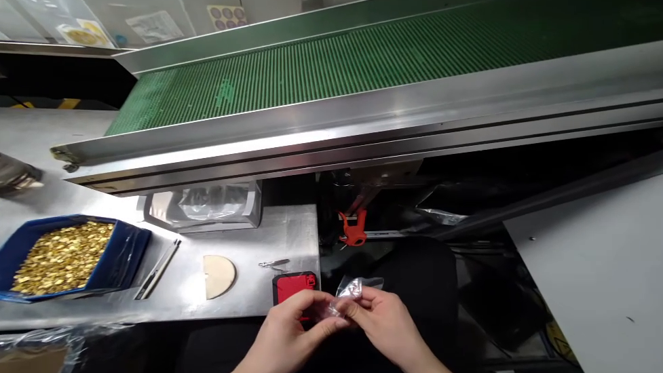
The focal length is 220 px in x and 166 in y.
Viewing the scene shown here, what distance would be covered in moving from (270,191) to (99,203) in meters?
0.375

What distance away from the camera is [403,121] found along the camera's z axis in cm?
26.0

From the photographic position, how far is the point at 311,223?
479mm

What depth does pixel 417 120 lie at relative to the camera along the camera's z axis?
10.14 inches

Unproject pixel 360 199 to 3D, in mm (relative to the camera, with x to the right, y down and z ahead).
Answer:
(62, 39, 473)

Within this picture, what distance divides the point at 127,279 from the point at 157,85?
1.581 feet

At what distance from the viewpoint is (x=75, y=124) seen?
573mm

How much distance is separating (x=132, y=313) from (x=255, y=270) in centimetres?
22.7

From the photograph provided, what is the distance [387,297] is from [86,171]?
481mm

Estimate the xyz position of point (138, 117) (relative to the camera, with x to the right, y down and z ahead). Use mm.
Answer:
(-326, -154, 363)

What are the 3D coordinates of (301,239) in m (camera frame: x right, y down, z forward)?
(-0.065, 0.153, 0.449)

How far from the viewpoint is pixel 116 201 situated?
46.9 centimetres

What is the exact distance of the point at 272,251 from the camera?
429 mm

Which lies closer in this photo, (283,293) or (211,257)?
(283,293)

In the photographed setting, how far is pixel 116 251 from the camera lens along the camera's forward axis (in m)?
0.340

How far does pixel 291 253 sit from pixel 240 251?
10.6cm

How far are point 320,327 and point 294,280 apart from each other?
0.125m

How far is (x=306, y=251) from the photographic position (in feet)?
1.419

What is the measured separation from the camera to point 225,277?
0.372m
